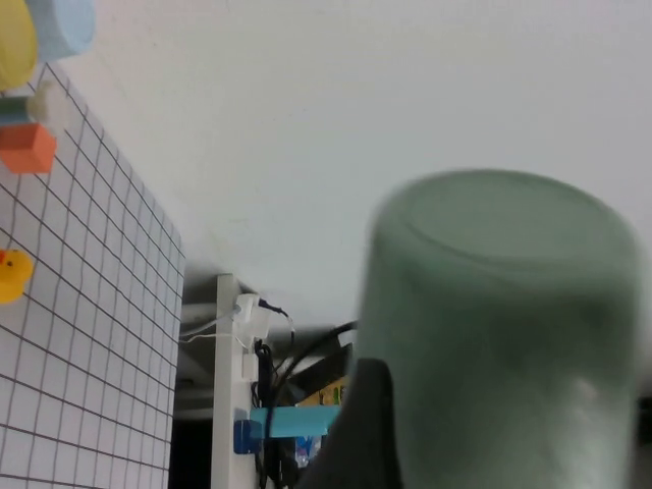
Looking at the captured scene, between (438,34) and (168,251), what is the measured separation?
23.68 inches

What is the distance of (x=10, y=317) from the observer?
0.60 m

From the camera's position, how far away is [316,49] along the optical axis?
70.0 centimetres

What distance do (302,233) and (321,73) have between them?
0.41 m

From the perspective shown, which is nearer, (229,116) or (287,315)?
(229,116)

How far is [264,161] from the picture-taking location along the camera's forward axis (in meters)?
0.90

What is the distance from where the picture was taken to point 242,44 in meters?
0.69

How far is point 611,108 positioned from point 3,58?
2.341 ft

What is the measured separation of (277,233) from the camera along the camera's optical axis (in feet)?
3.59

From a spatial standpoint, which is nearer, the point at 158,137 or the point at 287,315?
the point at 158,137

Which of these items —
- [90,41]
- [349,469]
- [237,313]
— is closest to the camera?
[349,469]

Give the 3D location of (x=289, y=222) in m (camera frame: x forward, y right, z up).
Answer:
(1.058, -0.067, 0.049)

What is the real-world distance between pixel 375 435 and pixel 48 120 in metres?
0.38

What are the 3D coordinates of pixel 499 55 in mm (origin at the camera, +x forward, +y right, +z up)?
(711, 194, 223)

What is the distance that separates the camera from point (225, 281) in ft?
4.23

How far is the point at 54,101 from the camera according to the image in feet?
1.33

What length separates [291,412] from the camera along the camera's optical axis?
141.6 centimetres

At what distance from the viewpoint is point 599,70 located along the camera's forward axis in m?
0.73

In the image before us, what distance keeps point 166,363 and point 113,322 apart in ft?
0.72

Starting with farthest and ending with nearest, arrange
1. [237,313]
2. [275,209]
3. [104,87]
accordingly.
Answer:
[237,313], [275,209], [104,87]

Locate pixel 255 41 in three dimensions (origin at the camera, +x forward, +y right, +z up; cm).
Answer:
(69.0, -8.2, 23.2)

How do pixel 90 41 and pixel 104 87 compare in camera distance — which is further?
pixel 104 87

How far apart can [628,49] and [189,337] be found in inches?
39.30
